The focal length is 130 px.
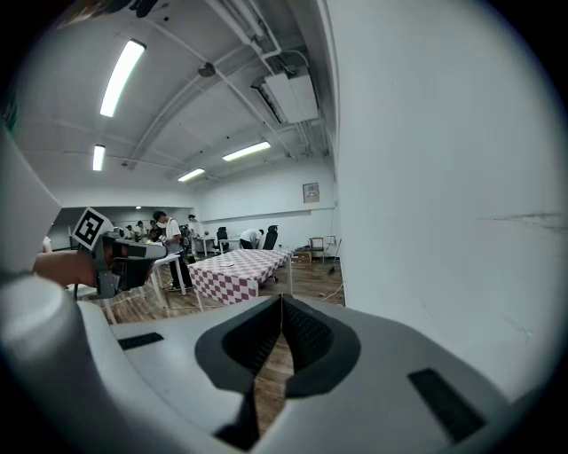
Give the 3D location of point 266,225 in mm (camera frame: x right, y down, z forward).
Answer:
(-515, -171, 4309)

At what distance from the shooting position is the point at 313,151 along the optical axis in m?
3.365

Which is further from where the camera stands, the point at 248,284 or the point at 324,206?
the point at 324,206

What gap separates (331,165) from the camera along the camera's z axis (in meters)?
3.428

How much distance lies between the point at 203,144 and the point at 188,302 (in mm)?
3739

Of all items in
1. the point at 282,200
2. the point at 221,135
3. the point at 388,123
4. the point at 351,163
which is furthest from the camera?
the point at 282,200

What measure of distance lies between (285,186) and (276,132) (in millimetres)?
1724

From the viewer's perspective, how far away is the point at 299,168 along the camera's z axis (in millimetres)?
3748

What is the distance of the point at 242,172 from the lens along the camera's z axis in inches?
172.30

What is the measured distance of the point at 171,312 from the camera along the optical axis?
4.770 ft

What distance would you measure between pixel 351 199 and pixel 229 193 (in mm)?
4452

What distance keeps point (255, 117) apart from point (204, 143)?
1631 mm

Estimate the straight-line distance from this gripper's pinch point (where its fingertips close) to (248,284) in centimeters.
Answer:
105.0

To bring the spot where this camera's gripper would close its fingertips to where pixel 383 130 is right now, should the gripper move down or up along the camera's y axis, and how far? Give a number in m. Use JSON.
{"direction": "up", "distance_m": 0.385}

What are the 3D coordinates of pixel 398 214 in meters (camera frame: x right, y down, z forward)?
(0.360, -0.053, 0.342)

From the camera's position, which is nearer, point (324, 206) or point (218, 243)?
point (324, 206)

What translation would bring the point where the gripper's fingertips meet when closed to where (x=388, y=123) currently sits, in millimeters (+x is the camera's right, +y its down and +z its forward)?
(326, -377, 170)

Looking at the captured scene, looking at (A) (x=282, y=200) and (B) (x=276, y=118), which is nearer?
(B) (x=276, y=118)

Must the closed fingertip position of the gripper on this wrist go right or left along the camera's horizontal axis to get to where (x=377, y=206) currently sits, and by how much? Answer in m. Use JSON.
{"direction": "right", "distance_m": 0.436}

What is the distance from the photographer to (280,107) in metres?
1.606

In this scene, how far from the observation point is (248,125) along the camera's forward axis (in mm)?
2520

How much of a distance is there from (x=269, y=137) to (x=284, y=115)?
1208 mm

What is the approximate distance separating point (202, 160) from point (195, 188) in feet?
8.054

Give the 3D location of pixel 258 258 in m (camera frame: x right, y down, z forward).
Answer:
(-0.295, 0.341, 1.626)

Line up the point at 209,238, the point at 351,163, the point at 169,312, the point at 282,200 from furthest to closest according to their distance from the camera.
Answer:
the point at 209,238, the point at 282,200, the point at 169,312, the point at 351,163

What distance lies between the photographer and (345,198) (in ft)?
5.494

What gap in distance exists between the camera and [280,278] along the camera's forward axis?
2.711 m
